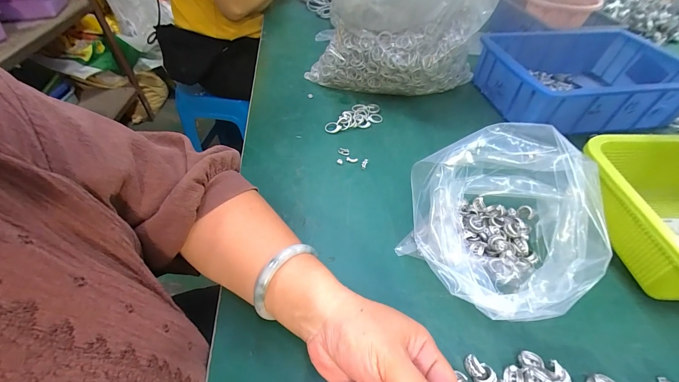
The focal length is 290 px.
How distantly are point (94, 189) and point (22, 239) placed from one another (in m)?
0.045

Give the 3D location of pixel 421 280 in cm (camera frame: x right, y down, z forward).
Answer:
(8.4, 9.2, 29.1)

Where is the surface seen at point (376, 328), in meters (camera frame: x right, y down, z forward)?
(0.025, 0.090, 0.188)

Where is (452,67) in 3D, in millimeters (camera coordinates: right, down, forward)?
(177, -194, 447)

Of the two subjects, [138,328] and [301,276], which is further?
[301,276]

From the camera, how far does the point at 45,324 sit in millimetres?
139

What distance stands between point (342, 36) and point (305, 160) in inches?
8.64

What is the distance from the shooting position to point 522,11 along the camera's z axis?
687 millimetres

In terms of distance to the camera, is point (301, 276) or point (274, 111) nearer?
point (301, 276)

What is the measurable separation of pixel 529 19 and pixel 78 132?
0.841 metres

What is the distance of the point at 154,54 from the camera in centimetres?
140.8

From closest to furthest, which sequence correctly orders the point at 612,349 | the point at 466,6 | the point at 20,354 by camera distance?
the point at 20,354, the point at 612,349, the point at 466,6

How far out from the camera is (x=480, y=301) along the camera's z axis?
240mm

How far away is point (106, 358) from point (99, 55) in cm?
164.8

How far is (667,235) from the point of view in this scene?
253mm

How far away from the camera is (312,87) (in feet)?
1.720

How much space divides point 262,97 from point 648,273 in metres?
0.548

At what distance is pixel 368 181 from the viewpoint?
1.254 ft

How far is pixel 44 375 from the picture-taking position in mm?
132

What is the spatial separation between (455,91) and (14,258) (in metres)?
0.600

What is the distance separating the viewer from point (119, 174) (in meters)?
0.190

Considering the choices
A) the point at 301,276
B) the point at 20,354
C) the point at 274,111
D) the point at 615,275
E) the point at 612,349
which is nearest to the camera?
the point at 20,354
